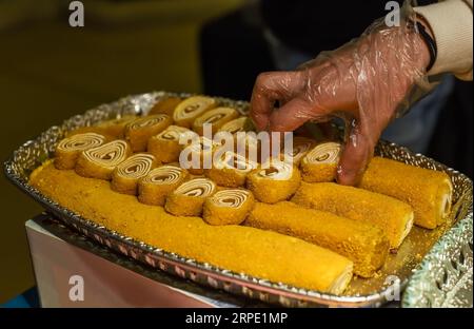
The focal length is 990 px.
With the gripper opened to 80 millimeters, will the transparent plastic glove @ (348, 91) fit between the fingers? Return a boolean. false
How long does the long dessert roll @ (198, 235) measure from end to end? roughly 291 millimeters
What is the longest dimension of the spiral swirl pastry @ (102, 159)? roughly 56 millimeters
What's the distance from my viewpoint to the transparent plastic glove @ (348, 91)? roughly 897 millimeters
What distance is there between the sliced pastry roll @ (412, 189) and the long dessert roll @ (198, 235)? roughly 212 millimeters
